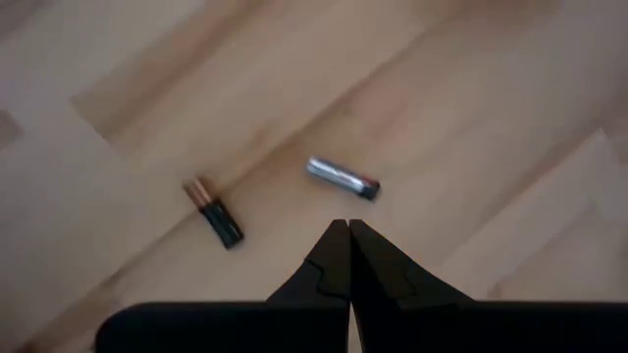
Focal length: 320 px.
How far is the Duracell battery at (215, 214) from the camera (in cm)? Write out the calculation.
Real size: about 4.8 cm
Opposite edges: (192, 179), (235, 245)
Size in the image = sqrt((235 - 192)^2 + (245 - 179)^2) = 79 px
Depth = focal length * real size / size in the image = 320 * 4.8 / 79 = 19.4 cm
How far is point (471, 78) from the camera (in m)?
0.22
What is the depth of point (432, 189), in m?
0.23
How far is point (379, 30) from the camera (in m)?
0.20
